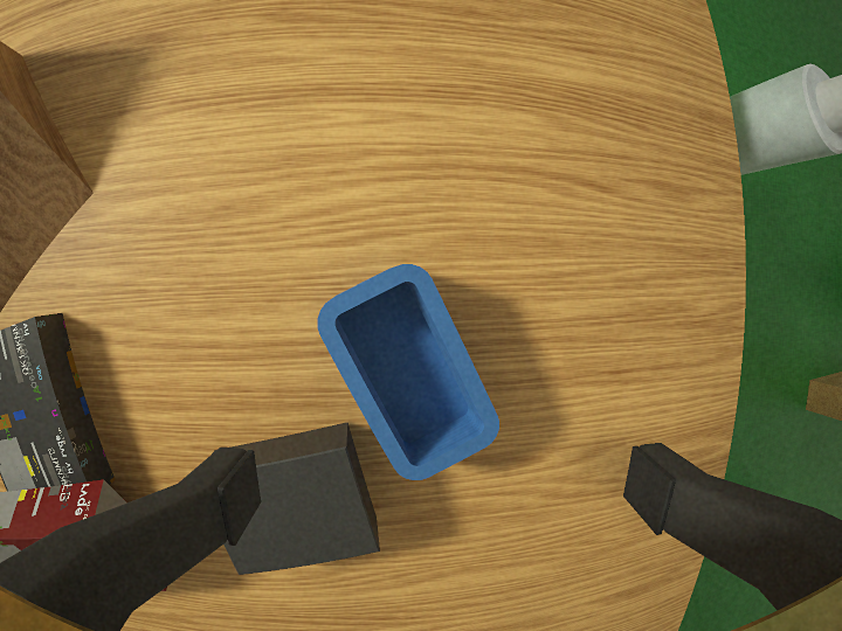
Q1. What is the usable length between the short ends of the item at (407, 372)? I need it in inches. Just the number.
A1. 3.1

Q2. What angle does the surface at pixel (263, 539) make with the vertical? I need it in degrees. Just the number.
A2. 90

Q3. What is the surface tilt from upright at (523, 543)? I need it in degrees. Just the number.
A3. 90

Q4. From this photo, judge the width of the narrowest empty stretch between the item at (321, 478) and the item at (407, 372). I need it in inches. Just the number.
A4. 0.6

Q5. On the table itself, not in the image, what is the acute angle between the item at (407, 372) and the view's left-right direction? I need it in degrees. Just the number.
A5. 64

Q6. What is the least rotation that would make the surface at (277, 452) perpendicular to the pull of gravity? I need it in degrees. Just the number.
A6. 90

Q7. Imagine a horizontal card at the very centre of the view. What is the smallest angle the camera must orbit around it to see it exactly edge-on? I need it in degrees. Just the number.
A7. 81

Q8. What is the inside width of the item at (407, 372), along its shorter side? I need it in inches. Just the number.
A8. 1.5

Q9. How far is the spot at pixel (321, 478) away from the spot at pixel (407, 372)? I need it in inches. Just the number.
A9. 2.7

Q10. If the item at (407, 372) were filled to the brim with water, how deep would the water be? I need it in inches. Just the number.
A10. 1.2

